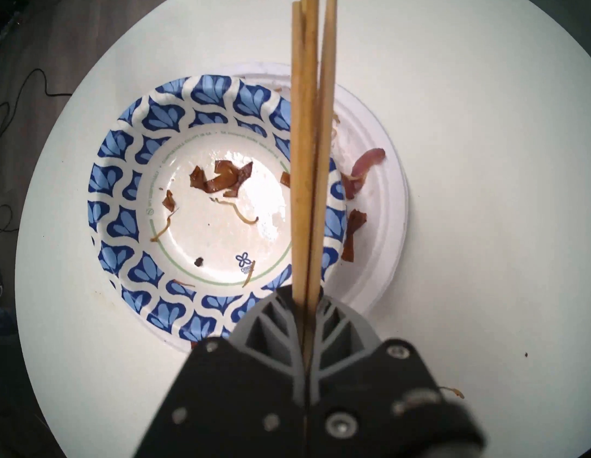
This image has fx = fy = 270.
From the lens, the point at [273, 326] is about 0.092 m away.
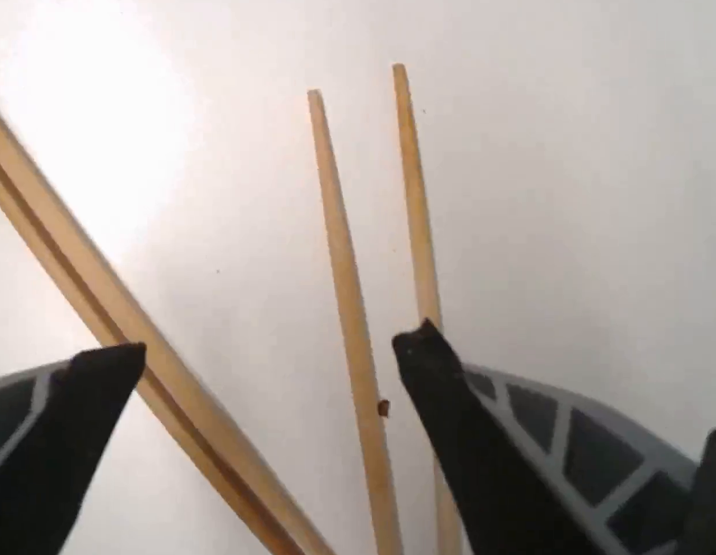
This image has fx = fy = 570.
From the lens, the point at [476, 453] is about 0.096 m away.
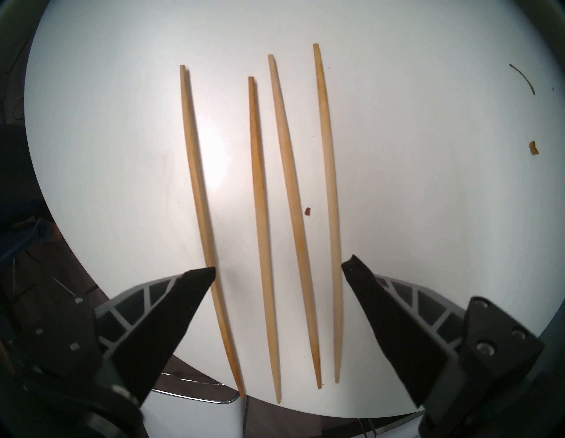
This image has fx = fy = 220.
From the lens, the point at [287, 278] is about 0.140 m away.
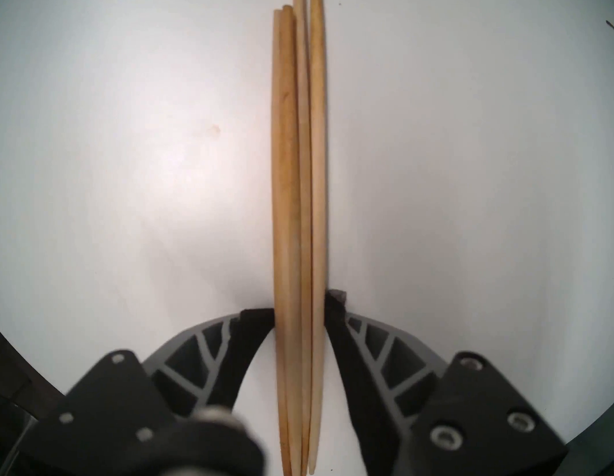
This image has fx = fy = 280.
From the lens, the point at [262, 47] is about 0.087 m away.
